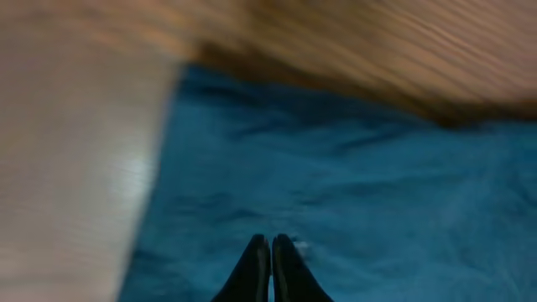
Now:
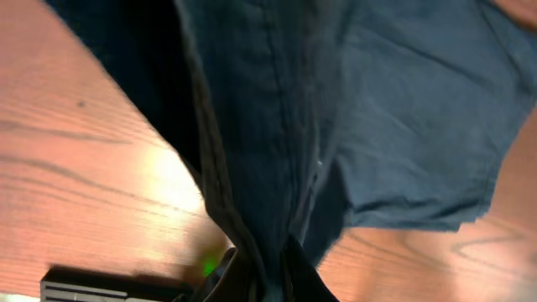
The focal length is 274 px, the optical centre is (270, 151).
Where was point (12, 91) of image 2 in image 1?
out of view
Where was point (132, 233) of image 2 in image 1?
out of view
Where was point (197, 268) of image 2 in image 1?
out of view
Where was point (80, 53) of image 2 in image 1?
out of view
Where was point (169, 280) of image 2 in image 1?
out of view
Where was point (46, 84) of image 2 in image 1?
out of view
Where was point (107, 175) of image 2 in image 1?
out of view
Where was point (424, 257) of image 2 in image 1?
out of view
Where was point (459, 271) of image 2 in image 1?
out of view
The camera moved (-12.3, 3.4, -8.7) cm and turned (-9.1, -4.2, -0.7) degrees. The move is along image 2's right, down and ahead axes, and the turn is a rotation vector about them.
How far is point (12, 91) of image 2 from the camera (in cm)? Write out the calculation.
Match in image 1: out of view, so can't triangulate
Depth by eye: about 26.5 cm
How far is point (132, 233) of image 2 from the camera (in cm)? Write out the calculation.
Match in image 1: out of view, so can't triangulate
Depth by eye: about 34.4 cm
